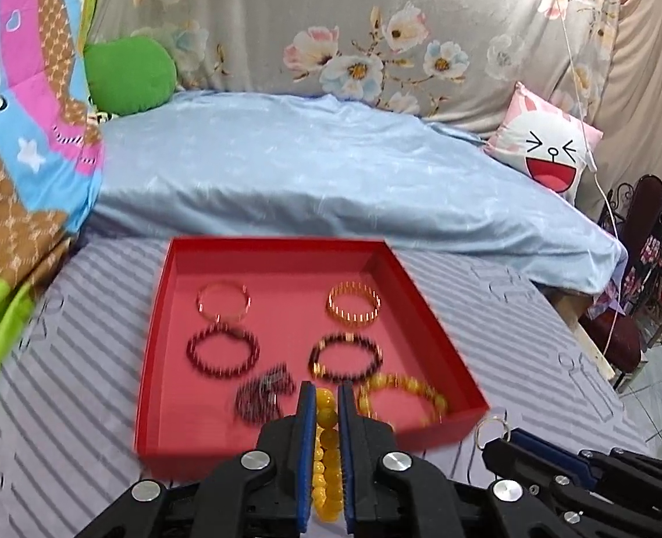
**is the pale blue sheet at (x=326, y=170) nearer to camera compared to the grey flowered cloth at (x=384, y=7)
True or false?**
true

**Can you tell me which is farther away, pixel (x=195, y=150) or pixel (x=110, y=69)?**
Farther: pixel (x=110, y=69)

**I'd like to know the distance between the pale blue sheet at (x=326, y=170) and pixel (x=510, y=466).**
Around 566mm.

